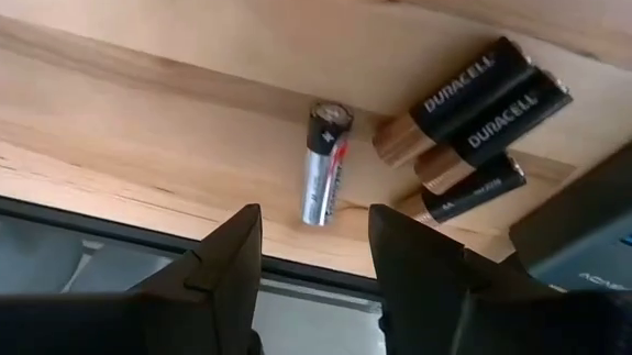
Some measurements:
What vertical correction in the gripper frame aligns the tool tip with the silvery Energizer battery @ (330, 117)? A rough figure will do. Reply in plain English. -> It's 3cm up.
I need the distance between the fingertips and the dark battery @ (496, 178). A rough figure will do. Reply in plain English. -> Roughly 6cm.
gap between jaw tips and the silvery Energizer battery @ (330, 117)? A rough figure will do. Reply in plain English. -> About 3cm from the silvery Energizer battery @ (330, 117).
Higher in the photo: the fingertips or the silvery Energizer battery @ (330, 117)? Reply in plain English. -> In the photo, the silvery Energizer battery @ (330, 117) appears higher than the fingertips.
